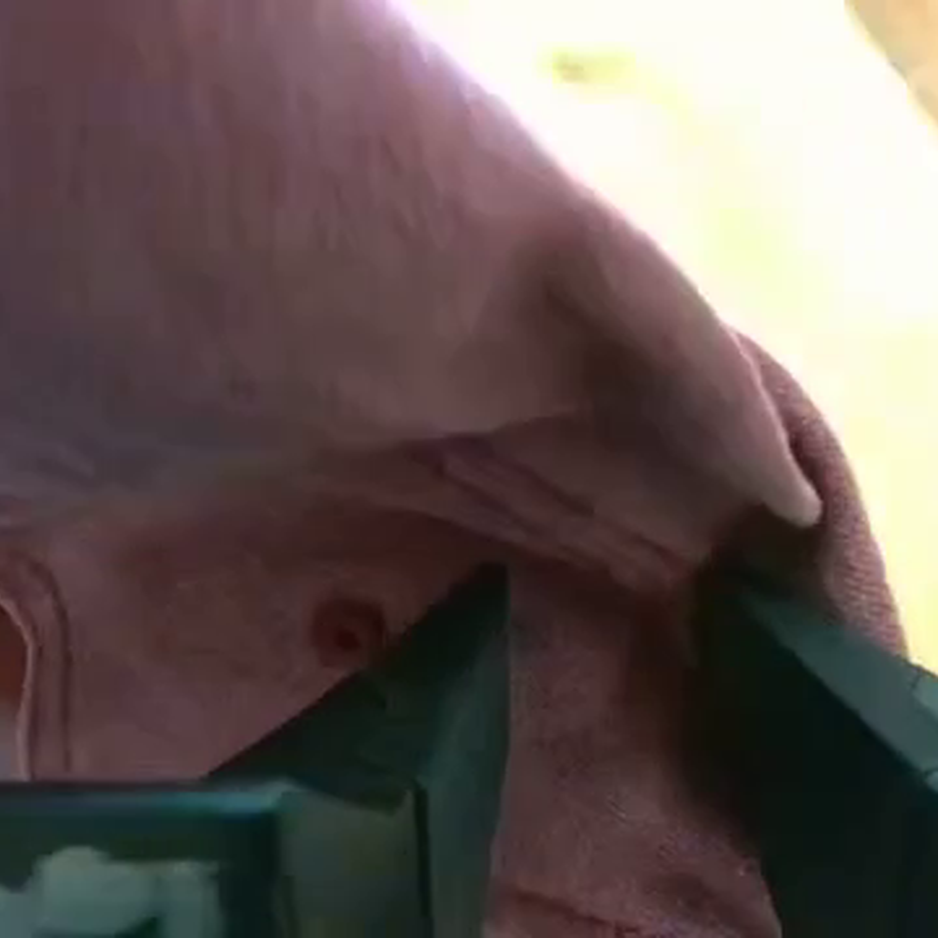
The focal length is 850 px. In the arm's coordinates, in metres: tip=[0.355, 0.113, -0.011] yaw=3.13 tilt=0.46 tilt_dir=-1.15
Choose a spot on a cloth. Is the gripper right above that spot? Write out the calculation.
Cloth: at (207, 350)
Where the gripper would land: (630, 615)
Error right in the picture ≈ -0.044 m
Error up in the picture ≈ 0.031 m
Picture right, in the arm's axes = (cos(yaw), sin(yaw)) = (cos(3.13), sin(3.13)) = (-1.000, 0.012)
Picture up, in the arm's axes = (-sin(yaw), cos(yaw)) = (-0.012, -1.000)
Move = error right × picture right + error up × picture up = -0.044 × (-1.000, 0.012) + 0.031 × (-0.012, -1.000) = (0.044, -0.032) m
Goal = tip + move = (0.355, 0.113) + (0.044, -0.032) = (0.399, 0.081) m
Distance to move = √(0.044² + (-0.032)²) = 0.054 m
Lined up (within 0.02 m)? 0.054 ≥ 0.02, so no
